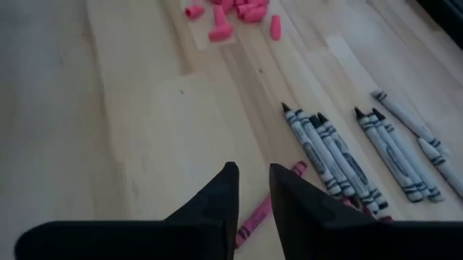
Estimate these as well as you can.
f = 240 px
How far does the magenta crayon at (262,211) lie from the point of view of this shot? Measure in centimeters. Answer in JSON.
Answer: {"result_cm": 17.6}
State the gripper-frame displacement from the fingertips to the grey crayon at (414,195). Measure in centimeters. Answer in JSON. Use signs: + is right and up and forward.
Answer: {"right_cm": 13.3, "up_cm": -5.9, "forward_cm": 6.2}
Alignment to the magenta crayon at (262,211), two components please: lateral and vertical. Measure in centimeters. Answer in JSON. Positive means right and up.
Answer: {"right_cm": 1.1, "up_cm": -6.3}
